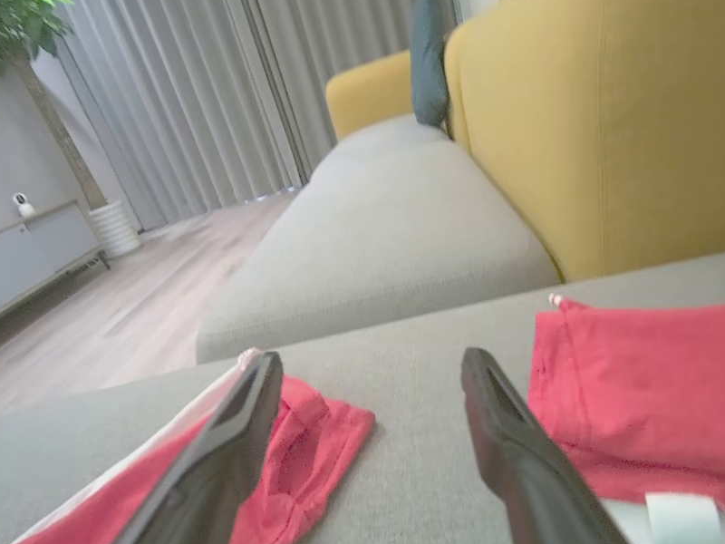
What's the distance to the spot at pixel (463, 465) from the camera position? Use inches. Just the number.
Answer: 9.7
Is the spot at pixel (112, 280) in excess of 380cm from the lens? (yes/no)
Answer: no
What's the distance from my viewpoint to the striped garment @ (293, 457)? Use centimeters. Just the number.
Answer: 26.9
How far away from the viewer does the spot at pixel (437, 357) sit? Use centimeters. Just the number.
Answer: 35.8
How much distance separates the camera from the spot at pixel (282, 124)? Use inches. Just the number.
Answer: 145.3
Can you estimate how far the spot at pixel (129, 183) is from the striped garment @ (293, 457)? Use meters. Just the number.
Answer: 4.297
